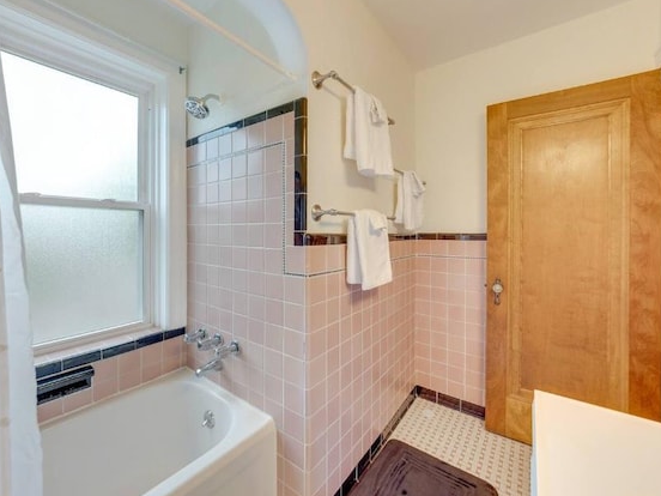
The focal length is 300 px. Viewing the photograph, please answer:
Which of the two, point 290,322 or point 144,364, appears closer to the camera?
point 290,322

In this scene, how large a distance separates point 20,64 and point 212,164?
819mm

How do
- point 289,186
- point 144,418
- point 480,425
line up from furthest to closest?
1. point 480,425
2. point 144,418
3. point 289,186

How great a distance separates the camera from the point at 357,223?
1.34 m

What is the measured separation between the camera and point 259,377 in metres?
1.37

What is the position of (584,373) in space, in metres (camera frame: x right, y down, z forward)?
(1.33, 0.65, 1.56)

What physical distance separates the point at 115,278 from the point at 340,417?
53.0 inches

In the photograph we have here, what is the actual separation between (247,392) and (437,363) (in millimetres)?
1350

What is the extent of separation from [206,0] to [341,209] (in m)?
1.29

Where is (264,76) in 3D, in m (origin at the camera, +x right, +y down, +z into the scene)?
(-0.30, -0.77, 1.34)

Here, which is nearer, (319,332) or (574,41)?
(319,332)

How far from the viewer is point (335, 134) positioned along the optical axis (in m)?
1.37

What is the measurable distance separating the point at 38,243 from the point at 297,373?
1264mm

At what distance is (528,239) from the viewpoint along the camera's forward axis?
1669 millimetres

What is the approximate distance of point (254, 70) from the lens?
4.52 feet

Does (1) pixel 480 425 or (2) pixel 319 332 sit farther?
(1) pixel 480 425

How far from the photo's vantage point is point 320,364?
125 cm

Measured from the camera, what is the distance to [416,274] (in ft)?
7.11

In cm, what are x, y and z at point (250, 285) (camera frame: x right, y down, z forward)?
(-37, 18, 139)

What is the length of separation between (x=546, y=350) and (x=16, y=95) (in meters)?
2.80

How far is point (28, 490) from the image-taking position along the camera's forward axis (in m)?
0.73

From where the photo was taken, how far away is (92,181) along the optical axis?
1.46 m

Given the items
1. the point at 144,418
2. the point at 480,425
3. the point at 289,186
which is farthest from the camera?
the point at 480,425
